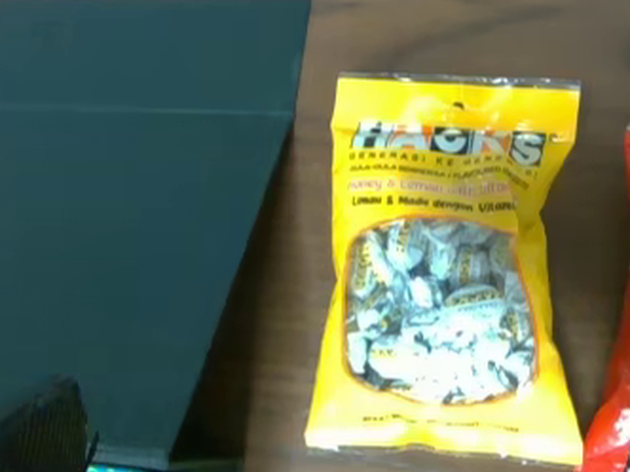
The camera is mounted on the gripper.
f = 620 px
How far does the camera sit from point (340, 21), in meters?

0.335 meters

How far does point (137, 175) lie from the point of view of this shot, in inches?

11.9 inches

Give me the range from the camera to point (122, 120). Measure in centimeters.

33.7 centimeters

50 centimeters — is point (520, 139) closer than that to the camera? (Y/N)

Y

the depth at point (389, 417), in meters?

0.255 meters

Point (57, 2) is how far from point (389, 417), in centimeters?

30.9 centimeters

